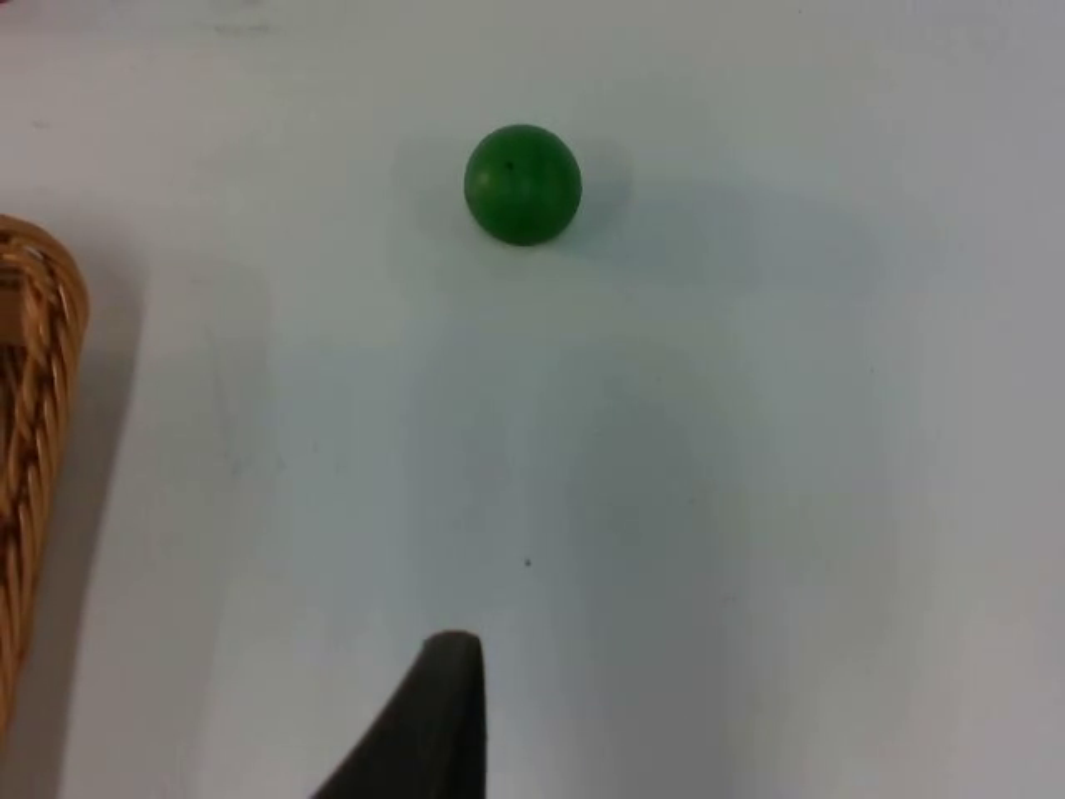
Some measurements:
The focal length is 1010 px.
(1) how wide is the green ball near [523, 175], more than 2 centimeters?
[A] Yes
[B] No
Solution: [A] Yes
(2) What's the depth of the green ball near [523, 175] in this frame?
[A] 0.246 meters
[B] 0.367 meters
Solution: [B] 0.367 meters
